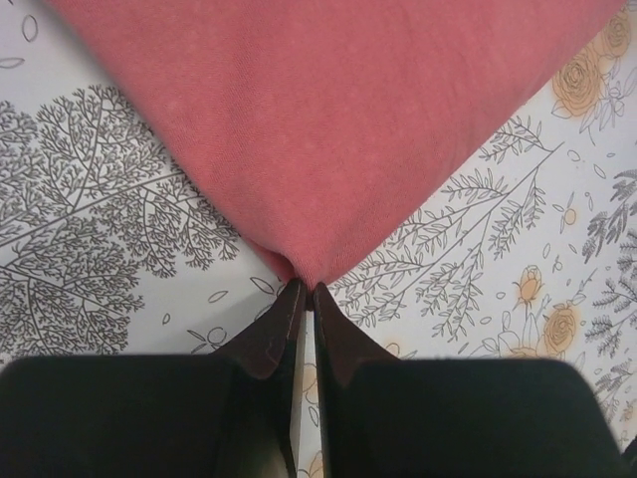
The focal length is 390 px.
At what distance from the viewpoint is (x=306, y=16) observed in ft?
0.433

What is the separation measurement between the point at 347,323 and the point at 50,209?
0.099 m

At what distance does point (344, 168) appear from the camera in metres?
0.135

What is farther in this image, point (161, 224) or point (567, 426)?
point (161, 224)

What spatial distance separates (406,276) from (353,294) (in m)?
0.028

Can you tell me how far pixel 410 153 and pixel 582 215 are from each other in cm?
14.2

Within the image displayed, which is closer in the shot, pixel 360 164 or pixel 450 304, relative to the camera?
pixel 360 164

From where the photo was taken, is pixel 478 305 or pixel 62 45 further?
pixel 478 305

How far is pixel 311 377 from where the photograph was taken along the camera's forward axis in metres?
0.162

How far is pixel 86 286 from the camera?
12.7 centimetres

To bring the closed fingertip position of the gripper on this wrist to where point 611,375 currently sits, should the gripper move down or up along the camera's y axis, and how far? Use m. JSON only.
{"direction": "down", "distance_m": 0.066}

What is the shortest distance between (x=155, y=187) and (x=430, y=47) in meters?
0.113

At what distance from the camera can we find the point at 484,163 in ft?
0.618

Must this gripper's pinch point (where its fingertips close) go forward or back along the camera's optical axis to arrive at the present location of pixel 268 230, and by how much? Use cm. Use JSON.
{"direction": "back", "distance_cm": 2.1}

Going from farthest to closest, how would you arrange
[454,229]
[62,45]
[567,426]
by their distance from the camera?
1. [454,229]
2. [62,45]
3. [567,426]

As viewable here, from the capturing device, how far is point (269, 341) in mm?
87

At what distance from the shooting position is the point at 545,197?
0.207 metres

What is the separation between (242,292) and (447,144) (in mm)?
97

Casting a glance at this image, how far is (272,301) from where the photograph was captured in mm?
153

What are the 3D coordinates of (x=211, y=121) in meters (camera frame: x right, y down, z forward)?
(-0.032, -0.039, 0.124)

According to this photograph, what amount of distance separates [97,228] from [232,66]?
69 mm

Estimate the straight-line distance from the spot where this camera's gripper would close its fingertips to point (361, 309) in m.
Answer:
0.032

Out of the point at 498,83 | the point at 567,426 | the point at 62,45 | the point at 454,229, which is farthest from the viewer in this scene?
the point at 454,229

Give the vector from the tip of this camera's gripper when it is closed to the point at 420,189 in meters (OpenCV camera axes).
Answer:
(0.044, -0.038, 0.002)

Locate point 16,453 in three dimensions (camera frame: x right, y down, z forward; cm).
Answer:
(-2.2, 1.6, 2.9)

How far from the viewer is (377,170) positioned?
139 millimetres

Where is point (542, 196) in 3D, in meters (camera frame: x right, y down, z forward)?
(0.124, -0.024, 0.206)
